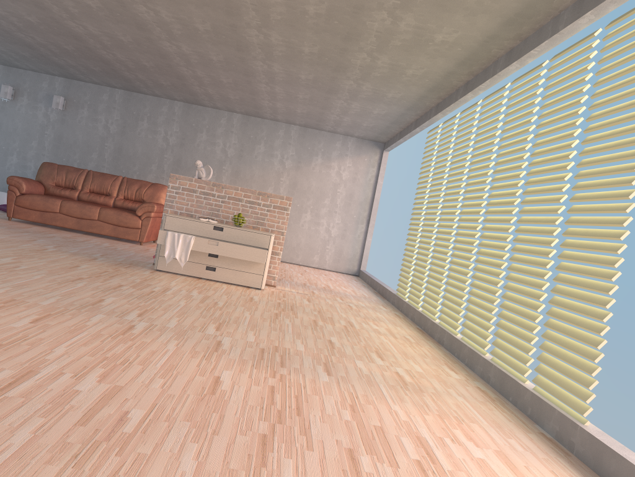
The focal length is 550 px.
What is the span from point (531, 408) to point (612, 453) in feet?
2.39

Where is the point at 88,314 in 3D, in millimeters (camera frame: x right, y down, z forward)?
(-1413, 470, 3399)

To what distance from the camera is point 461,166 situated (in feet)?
17.0

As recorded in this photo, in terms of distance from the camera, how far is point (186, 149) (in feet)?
32.2

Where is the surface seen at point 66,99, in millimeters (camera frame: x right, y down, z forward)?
(-4420, -2447, 9665)

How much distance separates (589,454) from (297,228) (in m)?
7.81

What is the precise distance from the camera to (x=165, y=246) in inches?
220

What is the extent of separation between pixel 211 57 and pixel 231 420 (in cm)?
514

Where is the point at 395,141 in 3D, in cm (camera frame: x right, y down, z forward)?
(126, -156, 886)

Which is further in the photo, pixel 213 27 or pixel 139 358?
pixel 213 27

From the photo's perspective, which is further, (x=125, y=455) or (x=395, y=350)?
(x=395, y=350)

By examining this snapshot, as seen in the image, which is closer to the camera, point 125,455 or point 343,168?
point 125,455

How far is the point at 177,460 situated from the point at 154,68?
22.1 feet

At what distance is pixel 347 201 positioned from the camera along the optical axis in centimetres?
1002

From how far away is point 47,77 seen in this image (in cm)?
963

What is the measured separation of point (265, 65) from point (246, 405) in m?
4.76

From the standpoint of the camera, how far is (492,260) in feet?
13.3

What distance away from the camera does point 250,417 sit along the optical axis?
2226 millimetres

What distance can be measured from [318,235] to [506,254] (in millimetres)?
6335

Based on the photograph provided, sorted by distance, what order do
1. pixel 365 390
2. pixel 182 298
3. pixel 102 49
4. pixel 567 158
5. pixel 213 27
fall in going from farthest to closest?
pixel 102 49, pixel 213 27, pixel 182 298, pixel 567 158, pixel 365 390

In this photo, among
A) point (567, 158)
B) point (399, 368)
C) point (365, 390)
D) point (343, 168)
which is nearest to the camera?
point (365, 390)

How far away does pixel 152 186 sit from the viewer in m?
8.87

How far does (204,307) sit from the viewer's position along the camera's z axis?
4.33 metres
